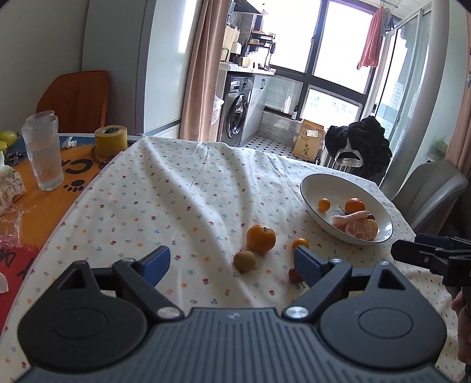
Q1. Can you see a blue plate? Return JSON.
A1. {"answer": false}

Q2. Locate an orange mandarin with one point. Return JSON.
A2. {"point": [260, 238]}

Q3. Where in the image do you see a white plate, and how far from the camera (in centimeters)? Return JSON.
A3. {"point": [311, 183], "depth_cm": 41.9}

